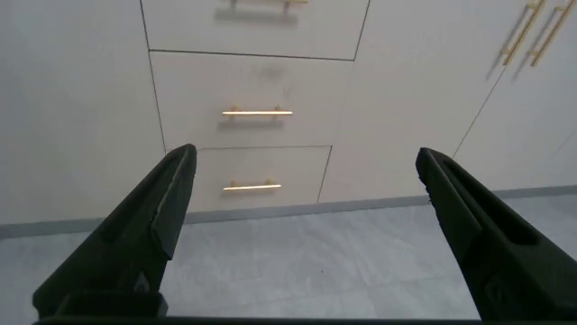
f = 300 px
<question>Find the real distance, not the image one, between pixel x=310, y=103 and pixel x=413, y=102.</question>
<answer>261 millimeters.</answer>
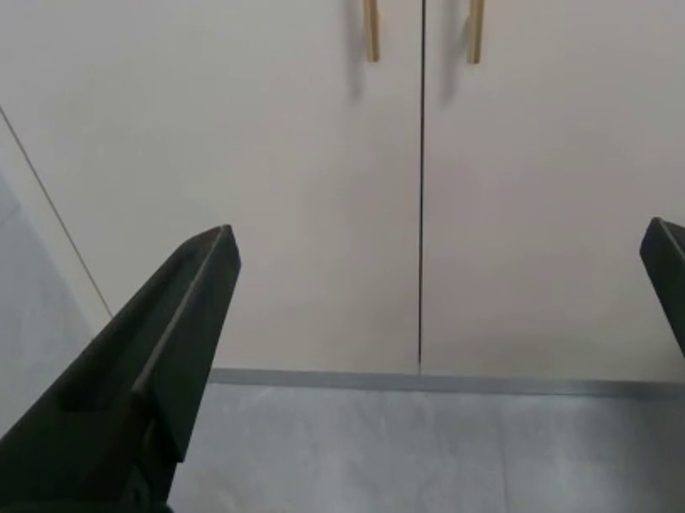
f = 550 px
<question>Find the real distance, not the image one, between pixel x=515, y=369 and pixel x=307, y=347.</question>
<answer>273 millimeters.</answer>
